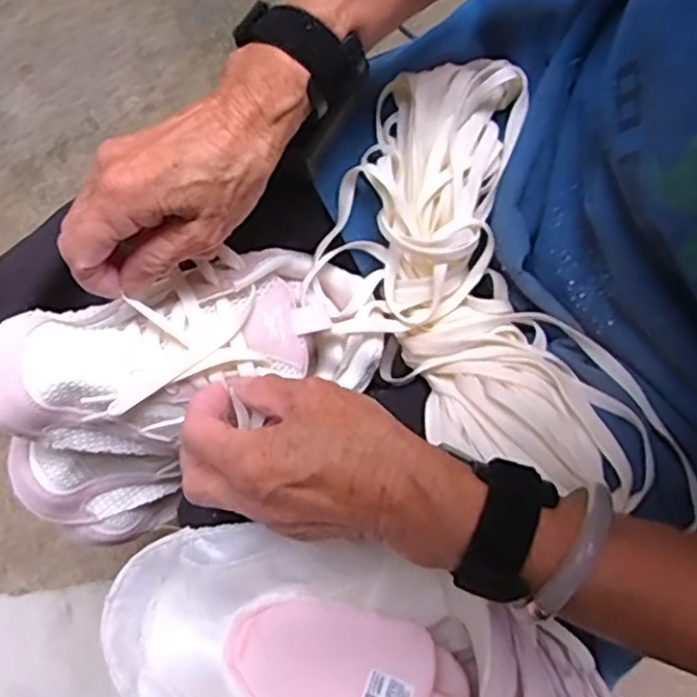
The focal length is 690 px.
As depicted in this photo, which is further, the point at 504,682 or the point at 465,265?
the point at 465,265

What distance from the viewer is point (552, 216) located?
0.413 meters

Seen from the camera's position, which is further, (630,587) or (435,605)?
(435,605)

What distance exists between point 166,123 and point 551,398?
246mm

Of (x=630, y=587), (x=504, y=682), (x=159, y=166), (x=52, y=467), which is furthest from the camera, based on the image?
(x=52, y=467)

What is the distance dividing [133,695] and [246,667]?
0.062 meters

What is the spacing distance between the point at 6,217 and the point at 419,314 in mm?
584

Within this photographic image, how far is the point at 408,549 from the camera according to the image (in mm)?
311

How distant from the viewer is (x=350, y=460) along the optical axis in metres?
0.300

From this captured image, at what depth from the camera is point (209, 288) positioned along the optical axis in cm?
38.5

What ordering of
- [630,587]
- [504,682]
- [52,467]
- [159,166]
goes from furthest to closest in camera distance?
[52,467] > [504,682] > [159,166] > [630,587]

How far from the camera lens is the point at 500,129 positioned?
0.414 meters

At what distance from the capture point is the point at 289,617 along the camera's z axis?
389 mm

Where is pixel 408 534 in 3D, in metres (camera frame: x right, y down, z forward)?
(0.025, 0.080, 0.303)

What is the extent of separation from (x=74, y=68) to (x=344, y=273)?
1.932 feet

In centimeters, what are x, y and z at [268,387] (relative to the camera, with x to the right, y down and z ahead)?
(-4.0, 1.9, 34.4)

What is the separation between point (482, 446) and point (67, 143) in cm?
65.7

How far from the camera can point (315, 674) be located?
387mm

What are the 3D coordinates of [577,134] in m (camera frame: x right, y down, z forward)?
(0.130, -0.122, 0.403)

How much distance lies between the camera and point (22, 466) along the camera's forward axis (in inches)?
16.50

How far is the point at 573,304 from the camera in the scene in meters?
0.407

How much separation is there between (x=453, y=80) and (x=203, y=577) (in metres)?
0.317

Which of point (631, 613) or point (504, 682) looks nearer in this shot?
point (631, 613)
